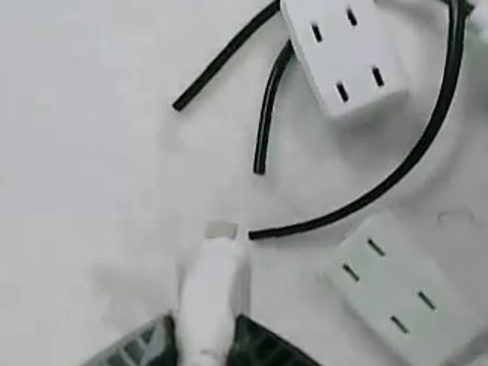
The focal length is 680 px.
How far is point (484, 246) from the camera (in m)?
0.221
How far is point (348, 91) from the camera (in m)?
0.220
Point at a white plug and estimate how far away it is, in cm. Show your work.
Location: (216, 276)
Edge pixels: (175, 333), (233, 334)
Size in pixels = √((233 - 175)² + (334 - 333)²) = 58 px
Actual size ≈ 1.1 cm
Depth = focal length · actual size / size in pixels = 680 · 1.1 / 58 = 12.9 cm
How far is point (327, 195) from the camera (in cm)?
24.1
